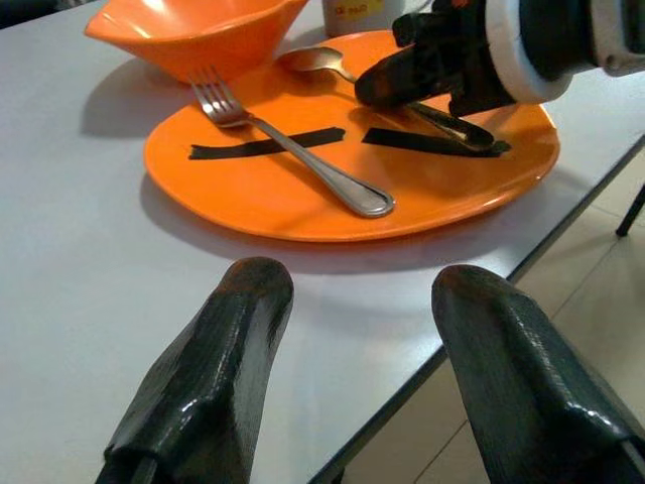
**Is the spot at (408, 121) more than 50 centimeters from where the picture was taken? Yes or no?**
No.

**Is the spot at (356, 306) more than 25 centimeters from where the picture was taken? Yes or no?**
No.

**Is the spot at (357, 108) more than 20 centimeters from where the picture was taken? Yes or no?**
Yes.

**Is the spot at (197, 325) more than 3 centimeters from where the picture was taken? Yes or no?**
Yes.

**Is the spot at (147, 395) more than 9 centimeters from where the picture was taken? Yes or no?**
No.

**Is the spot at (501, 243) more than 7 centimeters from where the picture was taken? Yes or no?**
Yes.

